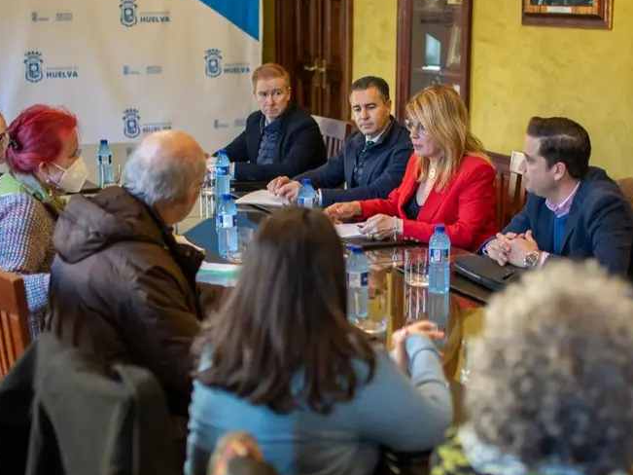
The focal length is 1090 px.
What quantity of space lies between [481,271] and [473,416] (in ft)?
5.57

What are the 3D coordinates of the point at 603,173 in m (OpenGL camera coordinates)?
(0.88, 0.20, -3.28)

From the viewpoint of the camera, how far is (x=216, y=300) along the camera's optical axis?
2.72 meters

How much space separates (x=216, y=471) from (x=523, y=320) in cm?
42

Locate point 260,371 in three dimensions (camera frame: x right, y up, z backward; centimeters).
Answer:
(-9, -20, -167)

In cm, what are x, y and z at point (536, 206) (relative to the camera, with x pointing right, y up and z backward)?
(70, 10, -343)

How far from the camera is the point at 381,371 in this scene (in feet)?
5.57

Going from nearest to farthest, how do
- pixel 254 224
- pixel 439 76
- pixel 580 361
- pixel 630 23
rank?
pixel 580 361, pixel 254 224, pixel 630 23, pixel 439 76

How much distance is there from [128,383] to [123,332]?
26.5 inches

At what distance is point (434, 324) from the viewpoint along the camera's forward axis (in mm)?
2459

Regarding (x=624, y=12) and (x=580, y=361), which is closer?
(x=580, y=361)

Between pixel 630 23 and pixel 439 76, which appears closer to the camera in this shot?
pixel 630 23

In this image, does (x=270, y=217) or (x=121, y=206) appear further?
(x=121, y=206)

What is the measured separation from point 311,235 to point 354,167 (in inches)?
118

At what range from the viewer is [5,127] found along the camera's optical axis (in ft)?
11.4

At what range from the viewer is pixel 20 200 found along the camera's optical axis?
2.94 m

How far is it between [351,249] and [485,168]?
995mm

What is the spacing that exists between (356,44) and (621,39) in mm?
2447

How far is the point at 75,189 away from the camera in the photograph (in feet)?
12.1

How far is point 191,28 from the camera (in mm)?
7040

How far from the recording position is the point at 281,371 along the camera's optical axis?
5.45ft

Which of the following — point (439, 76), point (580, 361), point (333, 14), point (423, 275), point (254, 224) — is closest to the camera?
point (580, 361)

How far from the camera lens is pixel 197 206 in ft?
14.4
